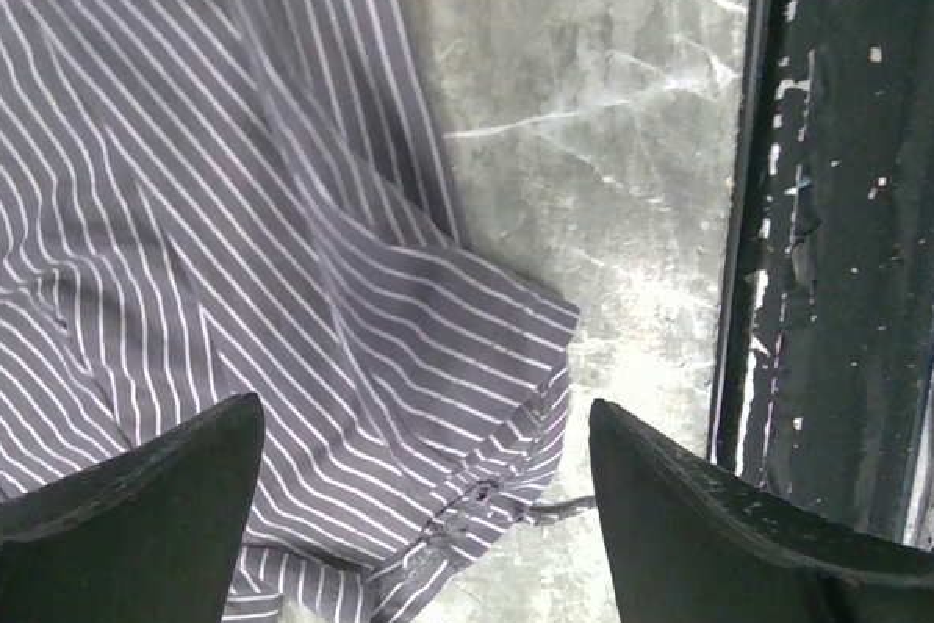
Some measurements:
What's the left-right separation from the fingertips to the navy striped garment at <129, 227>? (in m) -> left 0.096 m
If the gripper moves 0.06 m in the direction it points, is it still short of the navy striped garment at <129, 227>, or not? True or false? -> true
